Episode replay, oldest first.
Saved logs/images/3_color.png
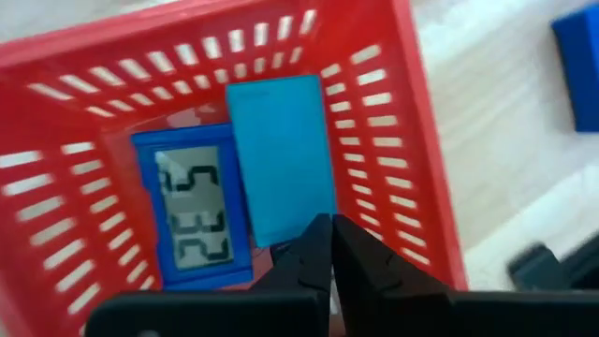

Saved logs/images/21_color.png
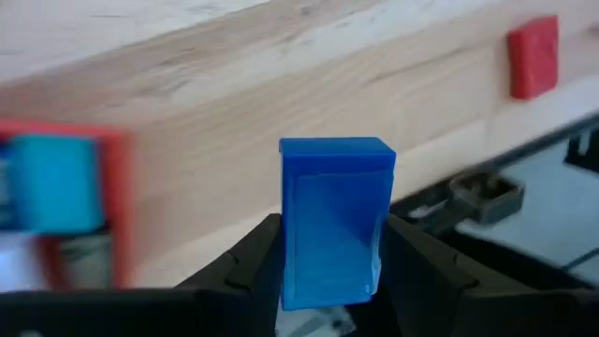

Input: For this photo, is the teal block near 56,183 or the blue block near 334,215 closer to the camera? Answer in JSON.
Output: {"estimate": "blue block"}
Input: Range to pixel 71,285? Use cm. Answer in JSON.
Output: {"estimate_cm": 19.4}
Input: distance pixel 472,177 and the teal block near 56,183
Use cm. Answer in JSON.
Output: {"estimate_cm": 30.6}
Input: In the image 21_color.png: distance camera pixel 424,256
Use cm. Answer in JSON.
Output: {"estimate_cm": 7.3}
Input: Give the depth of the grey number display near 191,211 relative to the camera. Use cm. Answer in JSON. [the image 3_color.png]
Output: {"estimate_cm": 11.3}
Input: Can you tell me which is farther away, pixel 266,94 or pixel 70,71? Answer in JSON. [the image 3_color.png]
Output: {"estimate": "pixel 266,94"}
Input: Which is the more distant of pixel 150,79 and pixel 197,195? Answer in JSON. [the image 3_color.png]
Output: {"estimate": "pixel 197,195"}
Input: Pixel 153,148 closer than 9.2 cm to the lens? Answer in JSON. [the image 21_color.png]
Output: {"estimate": false}
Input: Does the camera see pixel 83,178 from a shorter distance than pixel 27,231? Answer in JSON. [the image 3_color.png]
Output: {"estimate": false}
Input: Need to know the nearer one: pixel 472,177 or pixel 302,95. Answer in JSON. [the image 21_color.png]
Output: {"estimate": "pixel 302,95"}
